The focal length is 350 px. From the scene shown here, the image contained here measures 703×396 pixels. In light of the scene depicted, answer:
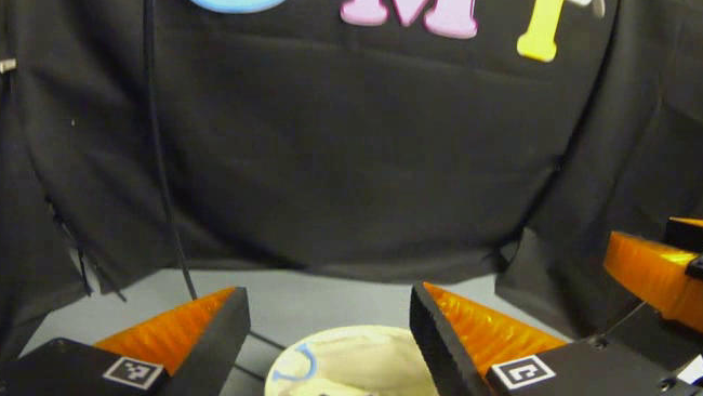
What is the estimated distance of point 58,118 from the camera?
70.3 cm

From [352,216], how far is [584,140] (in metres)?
0.78

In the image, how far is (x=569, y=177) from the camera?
0.95 m

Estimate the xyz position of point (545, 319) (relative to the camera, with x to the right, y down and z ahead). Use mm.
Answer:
(691, 537, 1044)

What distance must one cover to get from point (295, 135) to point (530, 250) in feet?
2.67

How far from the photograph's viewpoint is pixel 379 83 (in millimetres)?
762

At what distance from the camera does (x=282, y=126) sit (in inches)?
31.60

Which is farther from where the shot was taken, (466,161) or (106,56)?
(466,161)

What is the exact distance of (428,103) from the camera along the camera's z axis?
0.81 metres

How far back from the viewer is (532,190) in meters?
1.04

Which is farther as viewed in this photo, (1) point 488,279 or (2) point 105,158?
(1) point 488,279

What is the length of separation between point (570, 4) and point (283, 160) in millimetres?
954

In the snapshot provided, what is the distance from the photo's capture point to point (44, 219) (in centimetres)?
80.3

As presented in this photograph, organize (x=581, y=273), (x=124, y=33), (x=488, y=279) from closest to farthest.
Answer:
(x=124, y=33)
(x=581, y=273)
(x=488, y=279)

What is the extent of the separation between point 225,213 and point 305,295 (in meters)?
0.41

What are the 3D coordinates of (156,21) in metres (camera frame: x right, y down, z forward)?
(-0.451, -0.438, 0.598)

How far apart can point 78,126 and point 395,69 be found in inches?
35.02

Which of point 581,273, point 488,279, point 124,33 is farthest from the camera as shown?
point 488,279

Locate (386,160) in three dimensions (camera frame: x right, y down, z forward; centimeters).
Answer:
(9.2, -10.8, 88.9)

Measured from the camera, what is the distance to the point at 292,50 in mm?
692

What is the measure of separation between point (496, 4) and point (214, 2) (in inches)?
26.92

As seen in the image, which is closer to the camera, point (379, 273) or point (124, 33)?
point (124, 33)

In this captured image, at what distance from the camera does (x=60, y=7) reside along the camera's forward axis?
49.9cm
